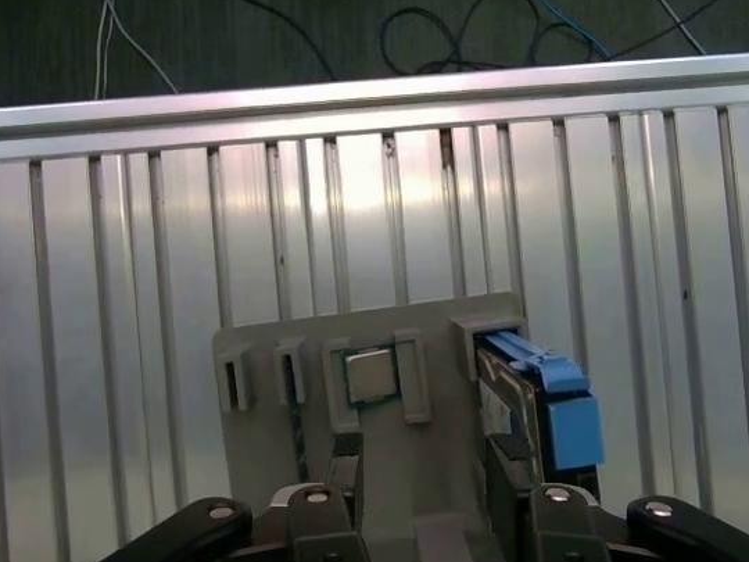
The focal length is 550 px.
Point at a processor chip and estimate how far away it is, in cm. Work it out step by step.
Location: (369, 376)
Endpoints: (368, 350), (374, 401)
Size in pixels = √((374 − 368)² + (401 − 350)²) = 51 px
Actual size ≈ 3.3 cm
Distance from the camera = focal length × actual size / size in pixels = 550 × 3.3 / 51 = 35.6 cm
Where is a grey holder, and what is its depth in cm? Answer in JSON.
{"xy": [264, 462], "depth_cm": 36.1}
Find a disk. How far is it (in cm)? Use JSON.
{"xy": [547, 407], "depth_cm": 21.9}
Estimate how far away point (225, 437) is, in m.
0.36
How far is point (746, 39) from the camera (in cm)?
127.3
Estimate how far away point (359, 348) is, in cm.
35.9
